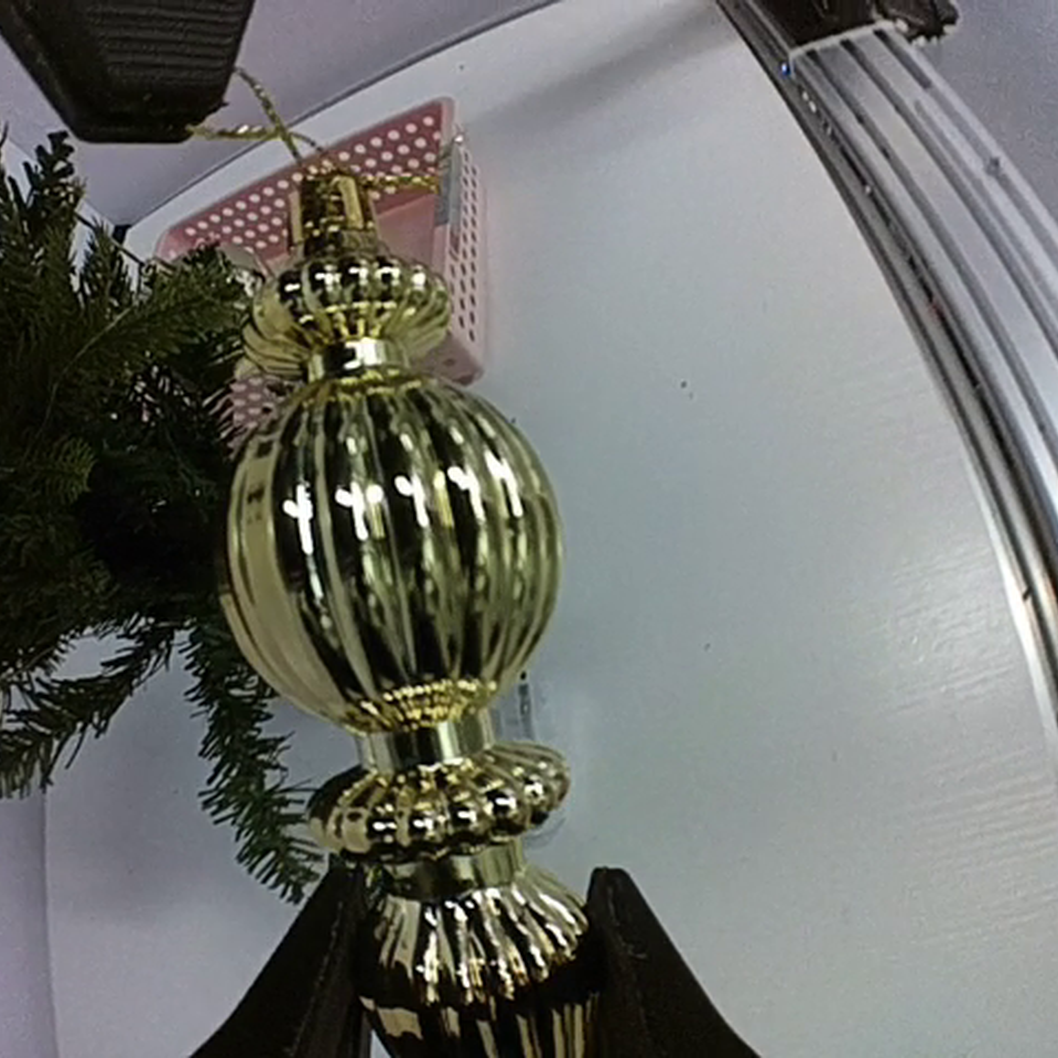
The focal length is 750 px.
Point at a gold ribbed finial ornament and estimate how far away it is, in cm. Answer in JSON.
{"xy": [395, 545], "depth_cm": 6.8}
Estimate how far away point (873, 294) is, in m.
0.38
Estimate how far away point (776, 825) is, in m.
0.31
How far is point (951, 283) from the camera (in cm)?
35.2
